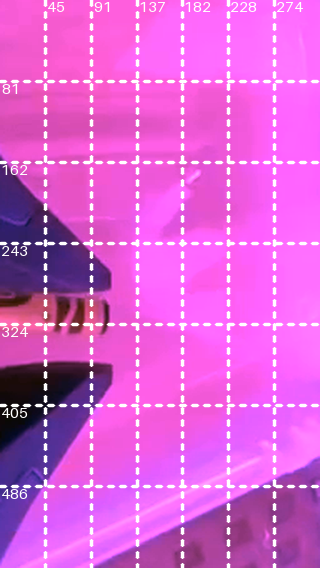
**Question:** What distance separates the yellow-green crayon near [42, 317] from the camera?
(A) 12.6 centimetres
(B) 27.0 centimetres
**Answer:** (A) 12.6 centimetres

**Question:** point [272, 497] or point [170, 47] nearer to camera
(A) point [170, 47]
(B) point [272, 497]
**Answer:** (A) point [170, 47]

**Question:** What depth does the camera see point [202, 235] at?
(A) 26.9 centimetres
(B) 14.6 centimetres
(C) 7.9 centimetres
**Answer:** (B) 14.6 centimetres

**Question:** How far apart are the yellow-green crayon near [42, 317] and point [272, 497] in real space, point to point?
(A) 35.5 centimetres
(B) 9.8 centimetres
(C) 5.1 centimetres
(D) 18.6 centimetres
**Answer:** (B) 9.8 centimetres

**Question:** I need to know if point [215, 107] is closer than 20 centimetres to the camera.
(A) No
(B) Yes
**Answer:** (B) Yes

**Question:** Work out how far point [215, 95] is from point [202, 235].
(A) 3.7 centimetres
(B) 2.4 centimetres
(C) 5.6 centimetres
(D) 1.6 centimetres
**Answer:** (A) 3.7 centimetres

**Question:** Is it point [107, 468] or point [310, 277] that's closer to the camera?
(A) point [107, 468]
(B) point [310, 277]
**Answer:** (A) point [107, 468]

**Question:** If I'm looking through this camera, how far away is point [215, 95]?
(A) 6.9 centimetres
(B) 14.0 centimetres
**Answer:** (B) 14.0 centimetres

